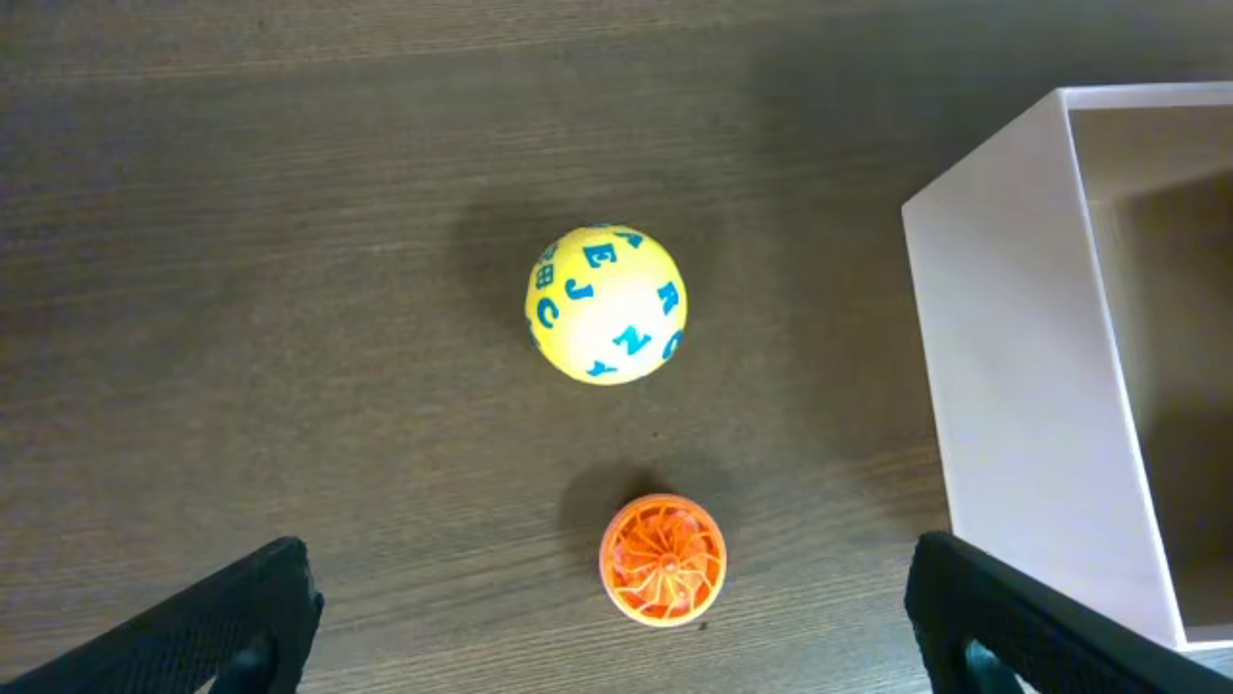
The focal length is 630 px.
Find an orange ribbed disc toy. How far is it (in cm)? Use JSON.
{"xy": [661, 550], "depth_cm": 25.1}
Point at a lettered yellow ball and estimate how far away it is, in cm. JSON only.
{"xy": [605, 290], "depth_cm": 23.2}
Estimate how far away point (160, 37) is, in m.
0.304
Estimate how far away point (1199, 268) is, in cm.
32.5
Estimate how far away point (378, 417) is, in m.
0.279
